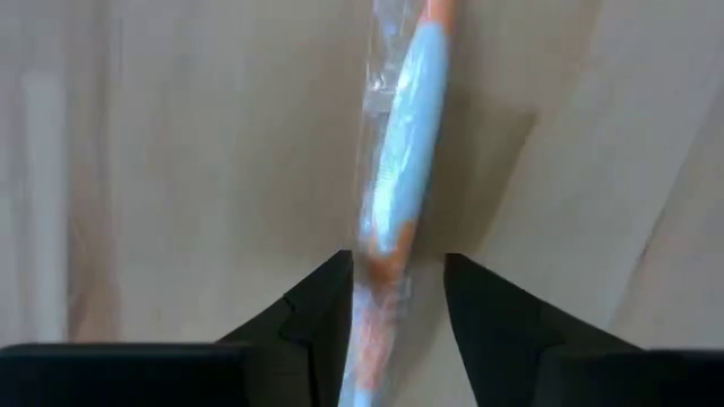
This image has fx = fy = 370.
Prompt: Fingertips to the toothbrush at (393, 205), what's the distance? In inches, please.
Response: 0.8

